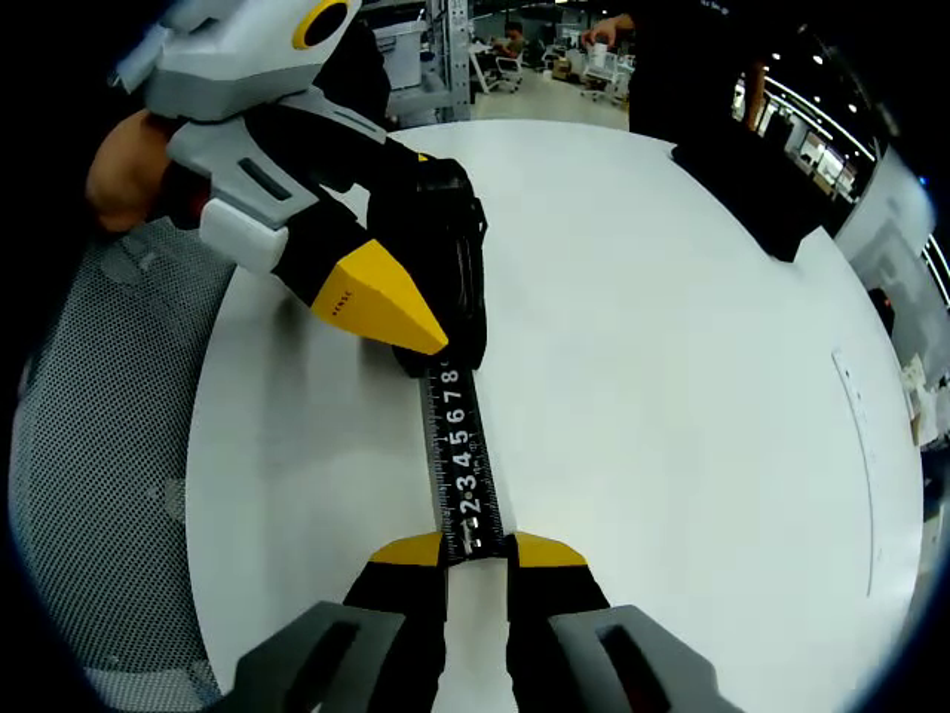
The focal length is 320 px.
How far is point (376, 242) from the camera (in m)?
0.10
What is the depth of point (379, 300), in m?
0.10
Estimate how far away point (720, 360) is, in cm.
16.4
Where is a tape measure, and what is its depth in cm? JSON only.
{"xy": [460, 468], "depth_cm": 11.8}
